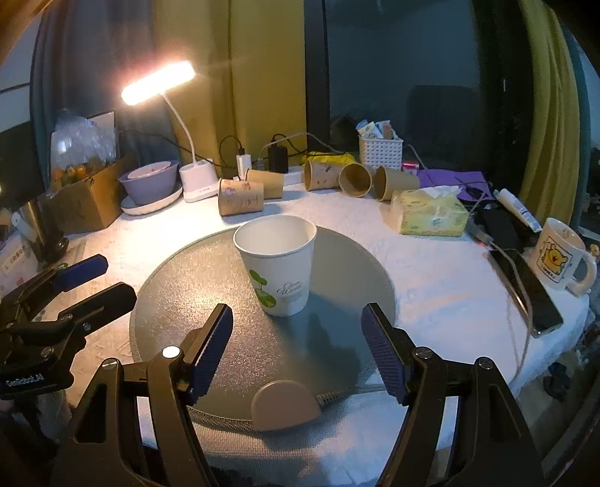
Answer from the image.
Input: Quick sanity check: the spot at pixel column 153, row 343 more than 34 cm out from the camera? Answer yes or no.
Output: no
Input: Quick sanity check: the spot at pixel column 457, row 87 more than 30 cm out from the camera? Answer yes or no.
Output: yes
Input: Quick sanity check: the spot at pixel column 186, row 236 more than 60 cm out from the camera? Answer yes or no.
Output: no
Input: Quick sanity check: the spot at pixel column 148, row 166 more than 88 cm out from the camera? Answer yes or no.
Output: no
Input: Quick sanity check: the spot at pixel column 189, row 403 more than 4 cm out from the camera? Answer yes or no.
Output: yes
